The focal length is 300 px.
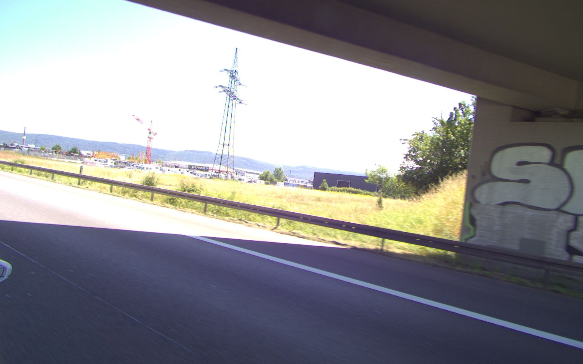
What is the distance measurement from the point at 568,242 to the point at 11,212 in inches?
637

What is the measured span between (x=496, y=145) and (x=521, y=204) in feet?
6.91

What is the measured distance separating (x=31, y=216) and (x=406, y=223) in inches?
522

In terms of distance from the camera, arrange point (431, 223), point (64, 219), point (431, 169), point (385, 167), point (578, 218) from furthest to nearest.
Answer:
1. point (431, 169)
2. point (385, 167)
3. point (431, 223)
4. point (578, 218)
5. point (64, 219)

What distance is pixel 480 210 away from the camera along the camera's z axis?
35.1ft

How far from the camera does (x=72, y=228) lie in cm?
692

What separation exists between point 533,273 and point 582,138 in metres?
4.38

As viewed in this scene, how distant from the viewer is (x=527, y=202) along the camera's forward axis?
10.0 m

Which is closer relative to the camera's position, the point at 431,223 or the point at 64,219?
the point at 64,219

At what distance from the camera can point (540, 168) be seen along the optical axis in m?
9.91

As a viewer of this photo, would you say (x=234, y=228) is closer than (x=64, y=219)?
No

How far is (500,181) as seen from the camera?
1045 cm

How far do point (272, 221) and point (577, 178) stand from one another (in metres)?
10.9

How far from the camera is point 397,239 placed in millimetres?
9042

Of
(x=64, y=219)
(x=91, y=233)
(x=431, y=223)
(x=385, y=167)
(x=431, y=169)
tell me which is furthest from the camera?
(x=431, y=169)

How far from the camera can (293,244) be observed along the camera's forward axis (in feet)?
29.0

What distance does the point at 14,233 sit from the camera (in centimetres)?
576

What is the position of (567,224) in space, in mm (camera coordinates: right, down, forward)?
(8704, 1041, 9483)

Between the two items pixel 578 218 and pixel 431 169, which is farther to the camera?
pixel 431 169

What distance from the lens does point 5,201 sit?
9.46 metres

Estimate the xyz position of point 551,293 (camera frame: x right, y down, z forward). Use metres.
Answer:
(5.86, 2.26, 6.80)

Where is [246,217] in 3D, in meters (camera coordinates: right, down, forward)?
(-2.24, 1.29, 14.55)

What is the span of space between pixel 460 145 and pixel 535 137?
13.1 meters
